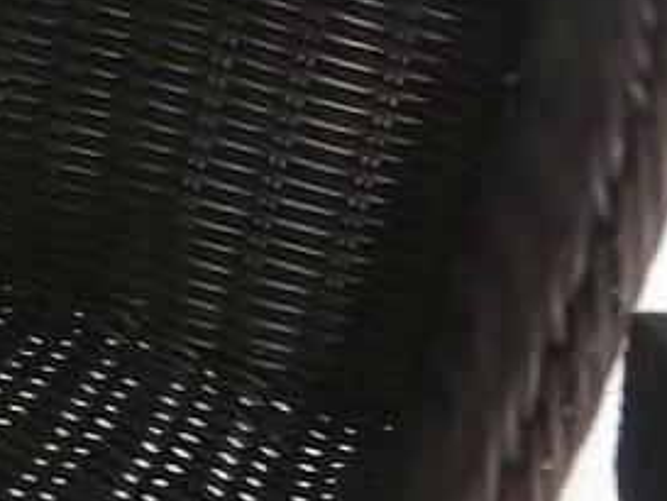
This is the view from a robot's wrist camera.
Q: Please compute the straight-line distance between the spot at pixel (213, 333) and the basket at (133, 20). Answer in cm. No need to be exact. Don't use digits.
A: nine centimetres
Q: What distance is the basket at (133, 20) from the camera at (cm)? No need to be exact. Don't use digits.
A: thirty-three centimetres
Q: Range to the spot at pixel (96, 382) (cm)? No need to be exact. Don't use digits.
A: thirty-three centimetres
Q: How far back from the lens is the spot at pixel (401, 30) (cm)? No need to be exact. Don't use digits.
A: thirty-two centimetres
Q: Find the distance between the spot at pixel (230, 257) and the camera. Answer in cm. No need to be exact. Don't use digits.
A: thirty-four centimetres
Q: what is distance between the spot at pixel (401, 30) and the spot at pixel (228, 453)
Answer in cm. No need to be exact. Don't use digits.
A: twelve centimetres
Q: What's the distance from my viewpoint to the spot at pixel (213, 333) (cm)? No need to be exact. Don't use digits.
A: thirty-four centimetres
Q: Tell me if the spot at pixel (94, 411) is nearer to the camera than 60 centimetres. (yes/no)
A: yes
